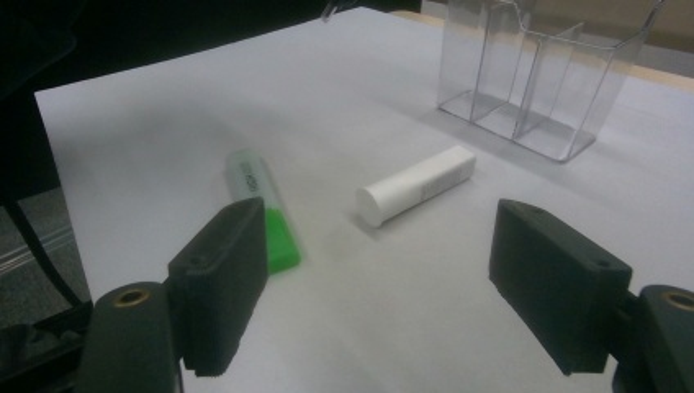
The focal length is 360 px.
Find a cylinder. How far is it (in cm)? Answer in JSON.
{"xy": [418, 182], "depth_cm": 22.8}
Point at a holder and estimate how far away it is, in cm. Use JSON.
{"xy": [531, 77], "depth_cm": 25.3}
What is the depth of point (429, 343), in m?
0.171
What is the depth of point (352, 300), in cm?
19.0
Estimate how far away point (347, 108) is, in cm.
35.0
